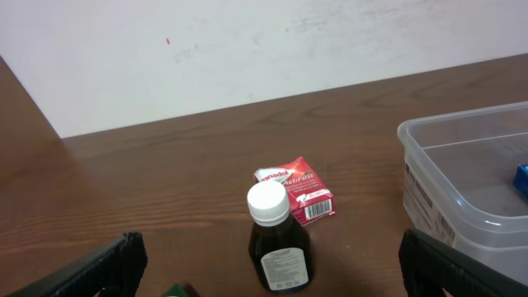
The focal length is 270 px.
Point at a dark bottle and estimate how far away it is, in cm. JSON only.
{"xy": [279, 242], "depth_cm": 20.6}
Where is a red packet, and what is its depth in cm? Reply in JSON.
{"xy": [312, 205], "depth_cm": 29.2}
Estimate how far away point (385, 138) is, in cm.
41.2
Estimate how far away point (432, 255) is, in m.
0.076
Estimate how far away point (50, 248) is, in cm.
35.1
